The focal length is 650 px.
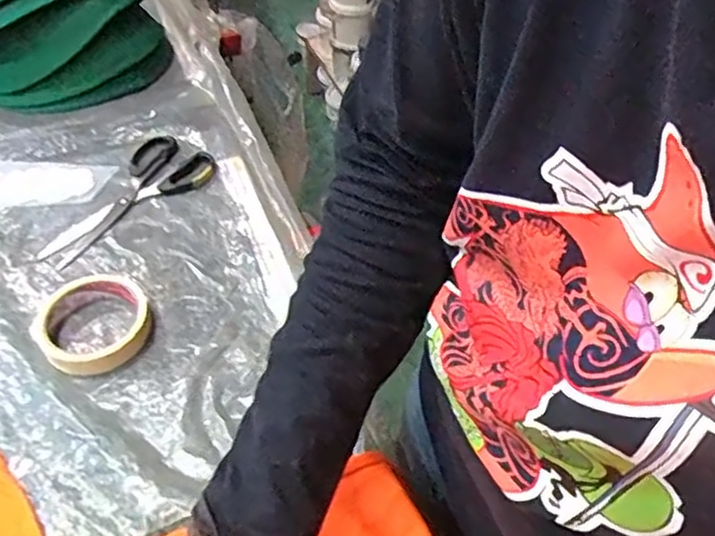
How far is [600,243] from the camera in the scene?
26.1 cm

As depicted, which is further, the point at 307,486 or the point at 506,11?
the point at 307,486

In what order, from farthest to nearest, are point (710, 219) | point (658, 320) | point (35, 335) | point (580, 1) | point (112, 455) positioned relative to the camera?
point (35, 335), point (112, 455), point (658, 320), point (580, 1), point (710, 219)

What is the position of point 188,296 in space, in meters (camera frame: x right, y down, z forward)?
(-0.162, 0.026, 0.645)

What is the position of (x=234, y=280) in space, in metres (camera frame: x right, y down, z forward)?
(-0.121, 0.011, 0.658)

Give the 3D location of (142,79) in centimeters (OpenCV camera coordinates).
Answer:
(-28.3, -25.1, 86.7)

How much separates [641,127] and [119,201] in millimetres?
619

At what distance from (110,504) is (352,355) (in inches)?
9.77

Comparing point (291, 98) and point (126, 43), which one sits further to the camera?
point (291, 98)

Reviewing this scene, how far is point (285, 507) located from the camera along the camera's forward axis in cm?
38.4

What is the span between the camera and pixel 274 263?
0.67 metres

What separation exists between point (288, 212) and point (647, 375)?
0.53 metres

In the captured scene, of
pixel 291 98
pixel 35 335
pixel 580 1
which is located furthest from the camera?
pixel 291 98

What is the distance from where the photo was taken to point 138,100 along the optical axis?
855 mm

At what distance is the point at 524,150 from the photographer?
0.27 m

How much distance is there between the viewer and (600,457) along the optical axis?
0.26m

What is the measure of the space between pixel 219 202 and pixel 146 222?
3.14 inches

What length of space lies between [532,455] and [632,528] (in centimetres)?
5.1

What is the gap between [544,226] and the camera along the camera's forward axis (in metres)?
0.28

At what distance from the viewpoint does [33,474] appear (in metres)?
0.53

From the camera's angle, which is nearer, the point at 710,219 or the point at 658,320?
the point at 710,219

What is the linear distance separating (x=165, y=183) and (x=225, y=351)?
236 mm

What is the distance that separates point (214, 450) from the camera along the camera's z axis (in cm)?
54.3
